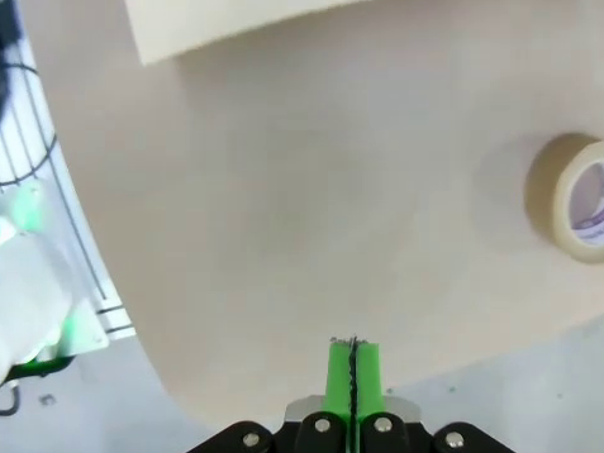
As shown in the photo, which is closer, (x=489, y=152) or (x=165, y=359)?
(x=489, y=152)

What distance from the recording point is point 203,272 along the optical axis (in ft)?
1.31

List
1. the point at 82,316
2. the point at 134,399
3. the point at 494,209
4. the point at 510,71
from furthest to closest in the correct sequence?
1. the point at 134,399
2. the point at 82,316
3. the point at 494,209
4. the point at 510,71

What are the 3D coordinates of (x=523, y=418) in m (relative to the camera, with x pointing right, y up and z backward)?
(0.931, -0.811, -1.669)

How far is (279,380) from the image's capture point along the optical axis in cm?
44.0

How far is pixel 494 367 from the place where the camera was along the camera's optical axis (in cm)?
156.7

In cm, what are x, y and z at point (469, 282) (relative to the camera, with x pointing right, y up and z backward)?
(16.0, -5.4, -41.8)

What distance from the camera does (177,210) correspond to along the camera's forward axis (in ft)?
1.25

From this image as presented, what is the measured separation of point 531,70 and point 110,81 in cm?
35.9

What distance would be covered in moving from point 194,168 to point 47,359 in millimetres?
404

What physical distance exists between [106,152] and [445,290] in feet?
1.08

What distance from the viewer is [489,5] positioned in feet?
1.10

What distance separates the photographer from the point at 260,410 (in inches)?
17.77

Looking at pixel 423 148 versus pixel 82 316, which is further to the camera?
pixel 82 316

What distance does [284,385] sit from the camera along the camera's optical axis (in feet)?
1.45

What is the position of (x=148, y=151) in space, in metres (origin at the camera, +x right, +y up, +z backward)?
(-0.127, 0.063, -0.363)

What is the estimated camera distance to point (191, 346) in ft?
1.39

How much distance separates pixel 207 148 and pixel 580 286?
15.78 inches

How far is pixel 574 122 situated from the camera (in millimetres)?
371

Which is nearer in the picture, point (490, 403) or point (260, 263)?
point (260, 263)

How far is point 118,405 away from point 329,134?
149.8 centimetres

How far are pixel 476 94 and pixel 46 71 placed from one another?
1.205ft

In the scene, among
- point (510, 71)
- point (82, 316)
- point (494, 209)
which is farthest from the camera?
point (82, 316)
